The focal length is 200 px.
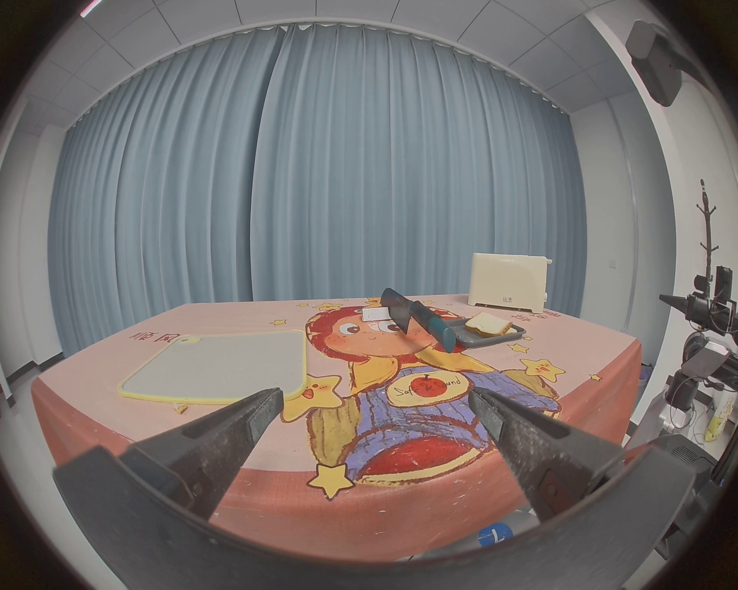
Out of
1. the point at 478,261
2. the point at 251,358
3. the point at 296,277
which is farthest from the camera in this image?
the point at 296,277

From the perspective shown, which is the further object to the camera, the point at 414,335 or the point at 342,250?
the point at 342,250

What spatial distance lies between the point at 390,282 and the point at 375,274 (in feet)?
0.338

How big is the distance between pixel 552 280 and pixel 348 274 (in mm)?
1894

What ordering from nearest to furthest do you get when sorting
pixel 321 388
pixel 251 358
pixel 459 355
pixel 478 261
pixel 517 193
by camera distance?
pixel 321 388 < pixel 251 358 < pixel 459 355 < pixel 478 261 < pixel 517 193

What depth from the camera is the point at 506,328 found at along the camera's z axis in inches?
12.21

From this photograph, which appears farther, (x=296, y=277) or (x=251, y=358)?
(x=296, y=277)

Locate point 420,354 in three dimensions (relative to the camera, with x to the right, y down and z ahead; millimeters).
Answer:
(77, 89, 286)

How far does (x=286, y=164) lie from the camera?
38.05 inches

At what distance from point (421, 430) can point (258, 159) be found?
4.406 feet

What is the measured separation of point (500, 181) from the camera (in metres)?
1.231

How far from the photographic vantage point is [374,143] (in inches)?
40.86

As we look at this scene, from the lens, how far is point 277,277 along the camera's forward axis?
109.5cm

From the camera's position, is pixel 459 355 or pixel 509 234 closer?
pixel 459 355

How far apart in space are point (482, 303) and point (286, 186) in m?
1.114

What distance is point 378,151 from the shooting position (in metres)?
1.053

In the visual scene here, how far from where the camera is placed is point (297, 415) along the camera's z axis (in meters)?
0.163

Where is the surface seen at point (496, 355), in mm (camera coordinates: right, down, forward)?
(194, 92, 266)

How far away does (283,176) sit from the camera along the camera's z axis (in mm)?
986

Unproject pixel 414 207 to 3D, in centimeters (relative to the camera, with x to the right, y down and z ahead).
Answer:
(28.1, -54.1, 116.0)

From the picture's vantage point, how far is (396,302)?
0.403 metres

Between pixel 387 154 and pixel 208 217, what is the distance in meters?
1.130

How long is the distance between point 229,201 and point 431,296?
3.869ft
